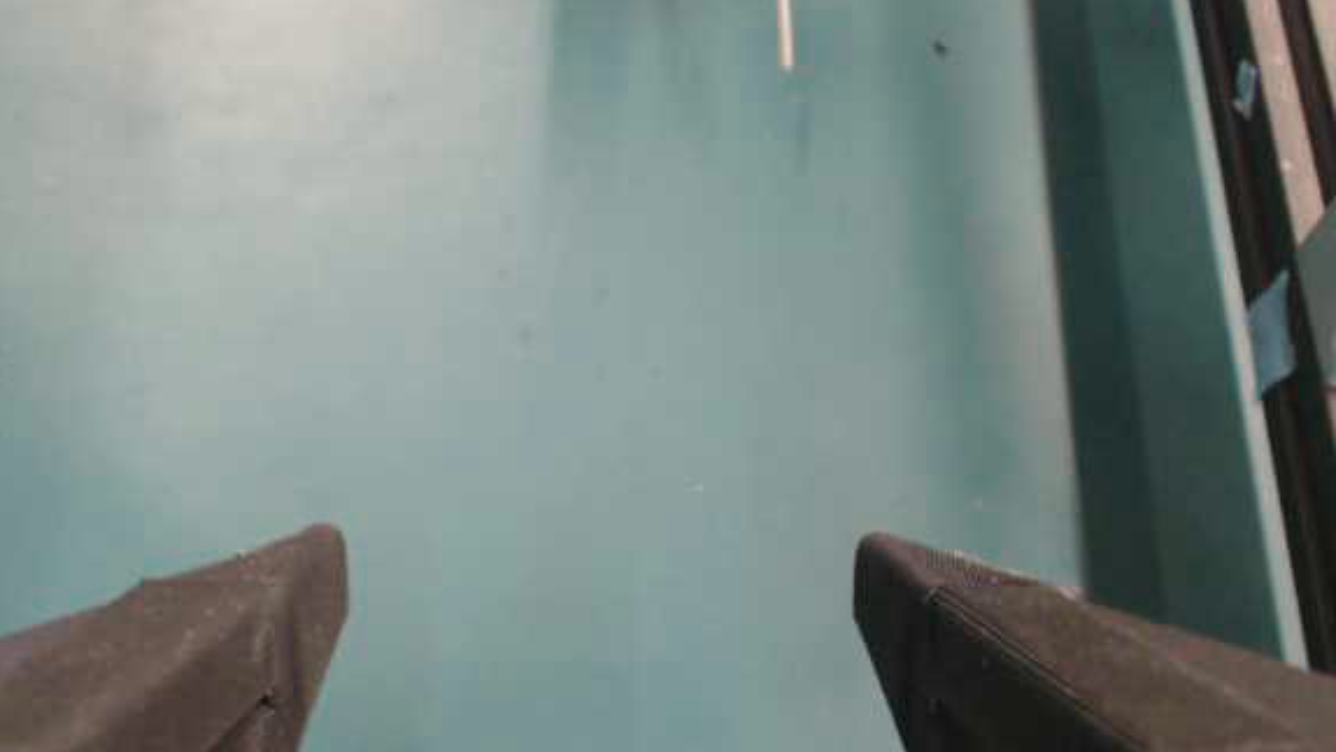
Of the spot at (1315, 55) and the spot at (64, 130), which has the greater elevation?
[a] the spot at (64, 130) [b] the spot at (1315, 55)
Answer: b
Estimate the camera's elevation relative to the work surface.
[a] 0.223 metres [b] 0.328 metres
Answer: a
